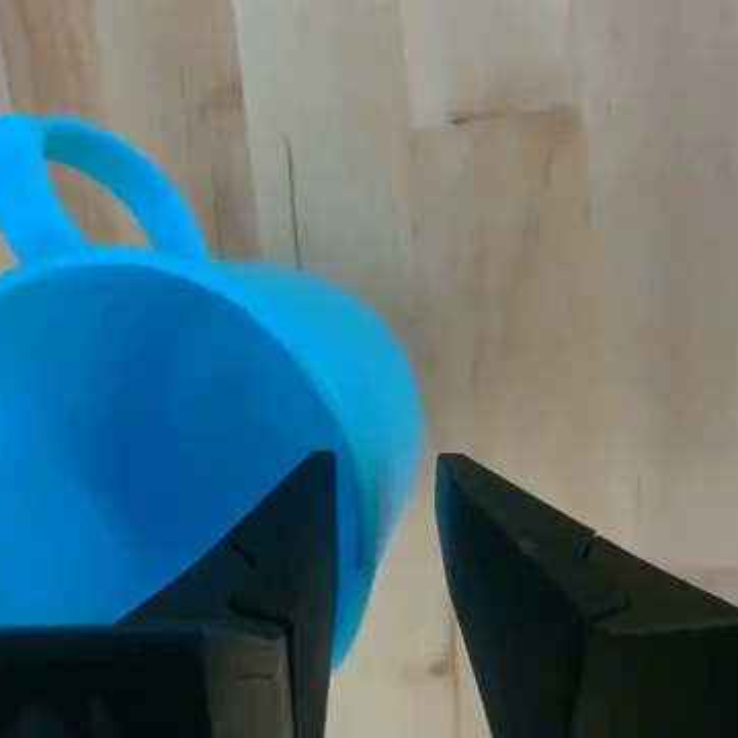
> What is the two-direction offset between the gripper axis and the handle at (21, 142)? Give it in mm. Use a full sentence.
In the end effector's frame, pointing the fingers straight at the handle at (21, 142) calls for a shift of 69 mm to the left and 52 mm up.
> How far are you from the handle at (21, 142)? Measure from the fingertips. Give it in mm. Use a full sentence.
Distance from the claw tips to the handle at (21, 142) is estimated at 92 mm.
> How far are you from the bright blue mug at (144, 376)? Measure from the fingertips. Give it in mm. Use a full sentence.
Distance from the claw tips to the bright blue mug at (144, 376) is estimated at 86 mm.
